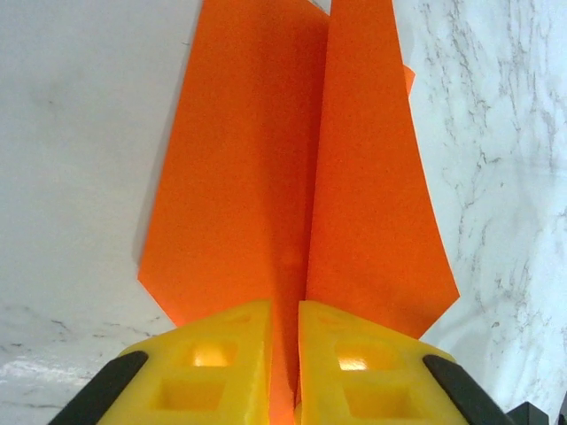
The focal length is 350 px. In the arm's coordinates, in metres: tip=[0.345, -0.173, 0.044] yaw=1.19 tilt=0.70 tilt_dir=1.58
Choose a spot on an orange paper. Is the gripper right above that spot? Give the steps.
Orange paper: at (378, 266)
Going straight down, the gripper lands at: (230, 277)
Offset right in the image ≈ 0.025 m
Offset up in the image ≈ 0.012 m
Image right, in the arm's axes = (cos(yaw), sin(yaw)) = (cos(1.19), sin(1.19)) = (0.372, 0.928)
Image up, in the arm's axes = (-sin(yaw), cos(yaw)) = (-0.928, 0.372)
Move = offset right × image right + offset up × image up = 0.025 × (0.372, 0.928) + 0.012 × (-0.928, 0.372) = (-0.002, 0.028) m
New position = tip + move = (0.345, -0.173) + (-0.002, 0.028) = (0.343, -0.145) m
Distance to move = √((-0.002)² + 0.028²) = 0.028 m
Lined up (within 0.02 m)? 0.028 ≥ 0.02, so no
